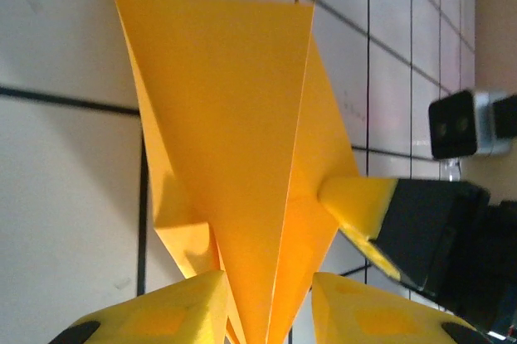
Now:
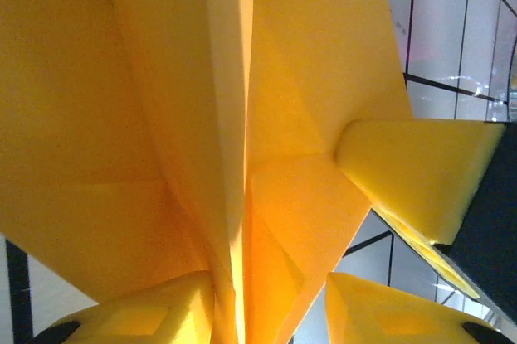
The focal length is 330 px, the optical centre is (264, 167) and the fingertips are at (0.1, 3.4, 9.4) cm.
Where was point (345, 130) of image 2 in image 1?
[323, 182]
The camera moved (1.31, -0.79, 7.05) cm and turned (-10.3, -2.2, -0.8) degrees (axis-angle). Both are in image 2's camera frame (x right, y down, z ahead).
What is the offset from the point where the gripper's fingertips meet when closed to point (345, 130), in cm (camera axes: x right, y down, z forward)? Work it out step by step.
Match in image 1: (323, 182)
Lens distortion: small
With the camera's turn undone = (323, 182) rotated by (10.3, 2.2, 0.8) degrees = (337, 123)
Parallax in x = 337 - 345 = -8 px, too small to triangulate
Depth by eye ≈ 10.2 cm
Right of the camera = (x - centre x) · depth / focal length = (345 - 264) · 10.2 / 330 = 2.5 cm
Down from the camera = (y - centre y) · depth / focal length = (130 - 167) · 10.2 / 330 = -1.1 cm
From the fingertips = (right, down, depth) - fingertips = (2.5, -1.1, 10.2) - (0.1, 3.4, 9.4) = (2.4, -4.5, 0.8) cm
Is that point where the fingertips would close? no
